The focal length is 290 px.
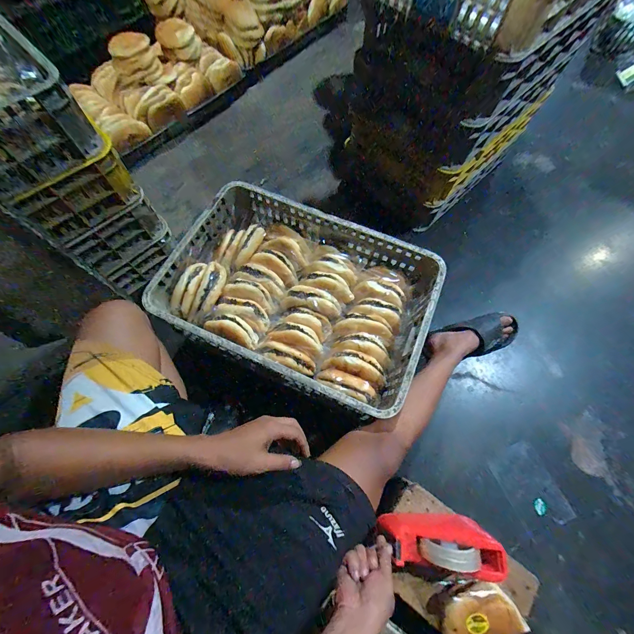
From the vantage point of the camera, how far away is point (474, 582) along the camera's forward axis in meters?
0.538

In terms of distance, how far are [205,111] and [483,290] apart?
1.342m

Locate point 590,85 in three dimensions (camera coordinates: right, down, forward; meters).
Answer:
(1.327, -1.120, 1.408)

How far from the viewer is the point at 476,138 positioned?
2.466 ft

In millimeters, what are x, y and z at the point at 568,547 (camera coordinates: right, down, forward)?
(630, 576, 727)

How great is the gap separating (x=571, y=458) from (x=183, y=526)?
992 millimetres

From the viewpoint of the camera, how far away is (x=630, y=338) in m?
1.026

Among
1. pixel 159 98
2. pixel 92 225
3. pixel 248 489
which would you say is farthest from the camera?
pixel 159 98

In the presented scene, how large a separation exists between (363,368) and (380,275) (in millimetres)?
254

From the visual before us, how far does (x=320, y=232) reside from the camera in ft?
2.610

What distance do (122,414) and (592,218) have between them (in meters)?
1.753

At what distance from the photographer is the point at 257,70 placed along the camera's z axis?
57.87 inches

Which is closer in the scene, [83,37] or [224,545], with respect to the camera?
[224,545]

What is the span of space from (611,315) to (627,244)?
34.3 centimetres

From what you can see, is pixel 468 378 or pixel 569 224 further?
pixel 569 224

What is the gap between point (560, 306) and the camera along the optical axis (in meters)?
1.119

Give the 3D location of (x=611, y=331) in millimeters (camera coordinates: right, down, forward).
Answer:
(1063, 52, 1048)

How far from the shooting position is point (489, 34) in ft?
1.848

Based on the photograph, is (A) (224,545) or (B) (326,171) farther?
(B) (326,171)

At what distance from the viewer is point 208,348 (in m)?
0.734

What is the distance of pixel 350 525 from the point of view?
0.459 meters

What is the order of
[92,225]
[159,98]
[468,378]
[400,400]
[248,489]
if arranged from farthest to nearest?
[159,98] > [468,378] > [92,225] > [400,400] > [248,489]

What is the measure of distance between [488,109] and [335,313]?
0.598 meters
